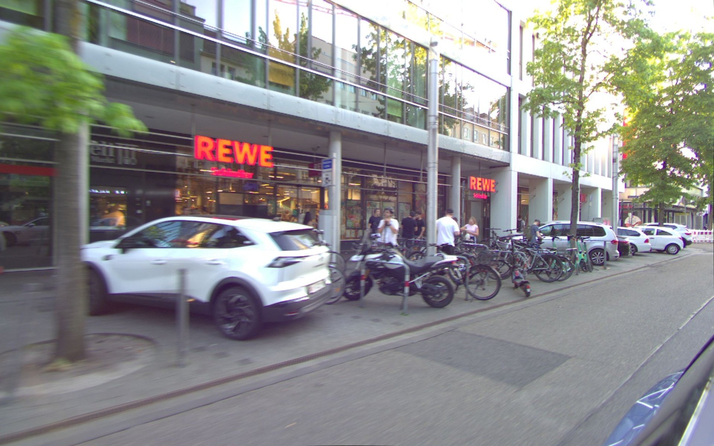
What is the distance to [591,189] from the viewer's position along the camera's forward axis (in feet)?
83.4

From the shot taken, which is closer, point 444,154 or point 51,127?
point 51,127

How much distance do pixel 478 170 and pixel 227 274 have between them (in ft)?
53.2

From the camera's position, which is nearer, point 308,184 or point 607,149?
point 308,184

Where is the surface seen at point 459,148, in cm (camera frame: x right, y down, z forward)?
(423, -266, 1462)

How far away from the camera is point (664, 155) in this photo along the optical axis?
21.5 meters

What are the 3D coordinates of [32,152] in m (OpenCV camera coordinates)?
(-11.15, -2.21, 12.86)

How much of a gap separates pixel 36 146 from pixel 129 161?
150 inches

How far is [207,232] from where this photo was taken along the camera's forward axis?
17.0 ft

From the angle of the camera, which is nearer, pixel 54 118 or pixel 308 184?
pixel 54 118

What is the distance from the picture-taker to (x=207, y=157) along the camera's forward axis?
8890mm

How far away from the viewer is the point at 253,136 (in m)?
11.9

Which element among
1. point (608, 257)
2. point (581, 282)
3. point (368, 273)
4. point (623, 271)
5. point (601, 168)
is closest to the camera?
point (368, 273)

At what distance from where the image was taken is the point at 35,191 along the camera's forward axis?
916 centimetres

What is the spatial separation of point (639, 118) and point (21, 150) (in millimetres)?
30238

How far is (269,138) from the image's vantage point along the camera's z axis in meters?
12.1

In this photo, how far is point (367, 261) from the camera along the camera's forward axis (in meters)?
6.76

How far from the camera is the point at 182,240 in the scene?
17.3 ft

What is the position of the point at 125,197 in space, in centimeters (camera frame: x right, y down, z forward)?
(-640, -58, 1044)

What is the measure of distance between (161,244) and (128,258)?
0.52m

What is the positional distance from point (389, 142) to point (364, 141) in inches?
41.8

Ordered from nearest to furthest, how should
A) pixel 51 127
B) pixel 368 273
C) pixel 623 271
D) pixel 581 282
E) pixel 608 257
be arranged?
pixel 51 127
pixel 368 273
pixel 581 282
pixel 623 271
pixel 608 257

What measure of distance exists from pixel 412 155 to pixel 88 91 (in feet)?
42.1
